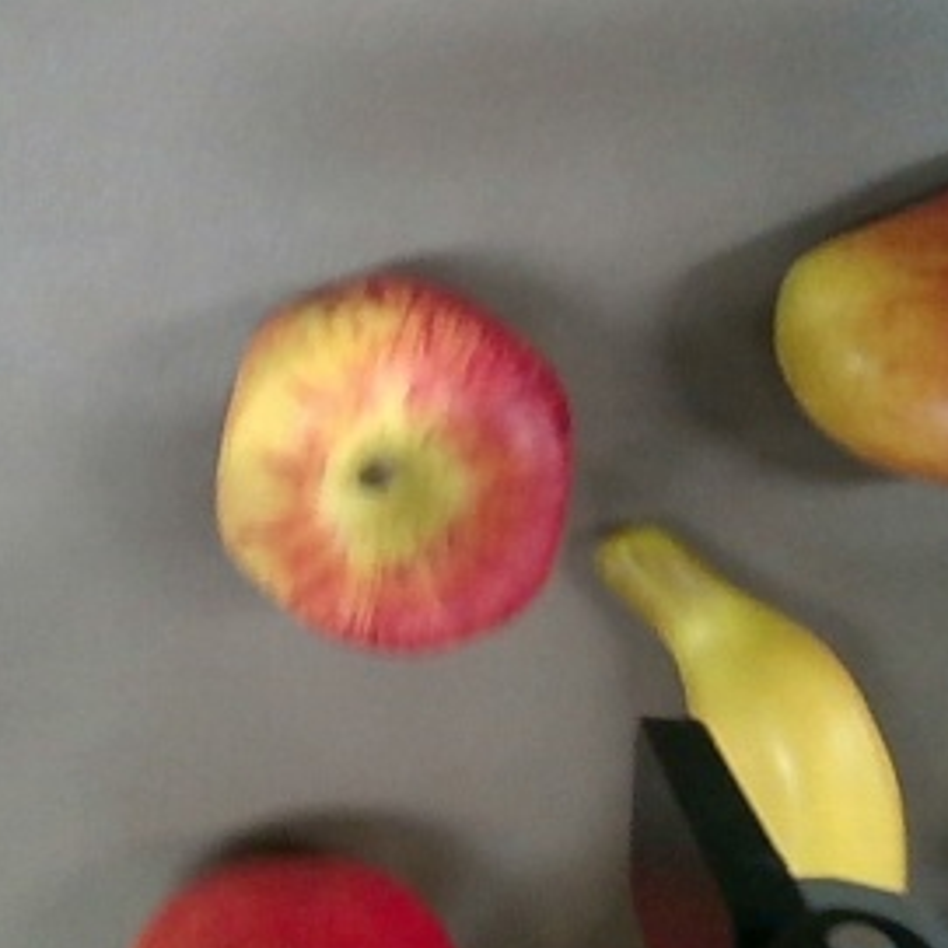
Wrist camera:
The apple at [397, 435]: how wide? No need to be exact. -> 6 centimetres
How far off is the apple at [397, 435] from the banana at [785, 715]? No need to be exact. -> 11 centimetres
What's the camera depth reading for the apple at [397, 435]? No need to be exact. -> 25 centimetres
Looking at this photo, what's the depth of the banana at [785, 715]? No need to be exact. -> 28 centimetres
